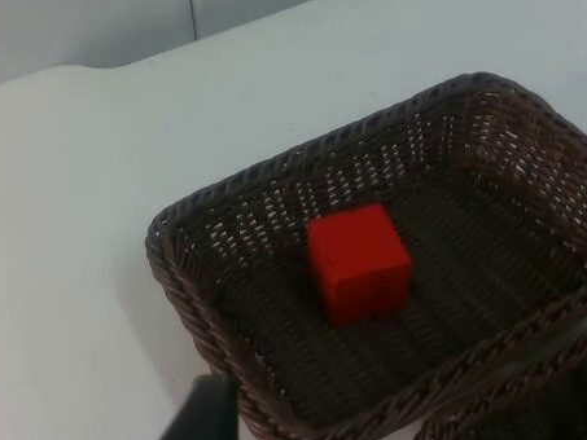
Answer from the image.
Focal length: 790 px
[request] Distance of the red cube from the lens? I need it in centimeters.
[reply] 47.2 centimetres
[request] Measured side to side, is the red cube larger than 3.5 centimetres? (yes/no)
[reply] yes
